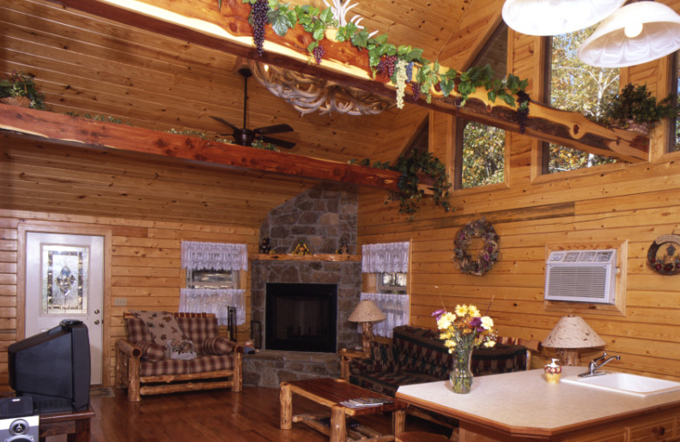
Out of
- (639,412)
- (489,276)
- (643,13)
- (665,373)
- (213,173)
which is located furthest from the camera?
(213,173)

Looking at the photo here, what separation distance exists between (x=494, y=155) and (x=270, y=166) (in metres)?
2.45

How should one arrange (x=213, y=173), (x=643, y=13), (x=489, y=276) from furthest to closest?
(x=213, y=173) > (x=489, y=276) > (x=643, y=13)

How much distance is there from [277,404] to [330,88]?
3555mm

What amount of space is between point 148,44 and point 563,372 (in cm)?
455

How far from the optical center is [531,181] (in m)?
5.29

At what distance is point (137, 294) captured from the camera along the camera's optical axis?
7.05m

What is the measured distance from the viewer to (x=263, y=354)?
7094 mm

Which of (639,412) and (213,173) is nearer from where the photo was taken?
(639,412)

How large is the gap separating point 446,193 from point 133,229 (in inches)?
161

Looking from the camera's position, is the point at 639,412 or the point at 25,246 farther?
the point at 25,246

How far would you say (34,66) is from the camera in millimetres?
4955

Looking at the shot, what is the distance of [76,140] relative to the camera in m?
4.54

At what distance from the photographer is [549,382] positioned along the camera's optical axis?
314cm

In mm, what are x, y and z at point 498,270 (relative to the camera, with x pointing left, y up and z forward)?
(-1649, -518, 5550)

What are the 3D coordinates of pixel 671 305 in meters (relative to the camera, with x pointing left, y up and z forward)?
(-2.54, -0.65, 4.08)

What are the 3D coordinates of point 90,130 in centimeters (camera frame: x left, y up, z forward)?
(215, 78, 459)

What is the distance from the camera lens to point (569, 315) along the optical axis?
15.0 feet

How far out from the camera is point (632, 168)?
14.6ft

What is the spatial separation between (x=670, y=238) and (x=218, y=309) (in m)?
5.64

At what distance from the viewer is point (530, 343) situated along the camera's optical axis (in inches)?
199

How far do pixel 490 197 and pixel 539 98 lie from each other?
1118mm

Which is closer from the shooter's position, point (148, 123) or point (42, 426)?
point (42, 426)
